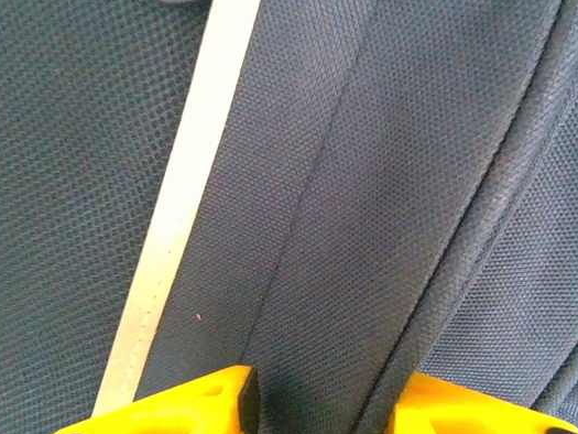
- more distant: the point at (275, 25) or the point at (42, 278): point at (42, 278)
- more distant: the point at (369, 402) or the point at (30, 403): point at (30, 403)
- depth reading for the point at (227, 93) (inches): 3.7
